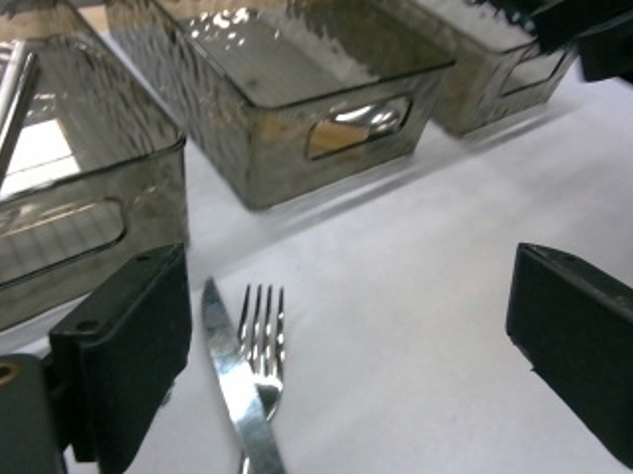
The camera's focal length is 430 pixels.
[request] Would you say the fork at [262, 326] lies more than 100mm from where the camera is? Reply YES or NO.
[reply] YES
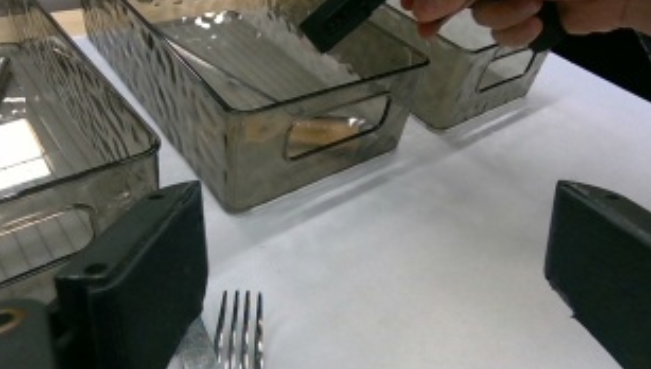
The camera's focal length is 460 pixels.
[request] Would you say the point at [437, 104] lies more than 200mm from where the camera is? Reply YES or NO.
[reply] YES
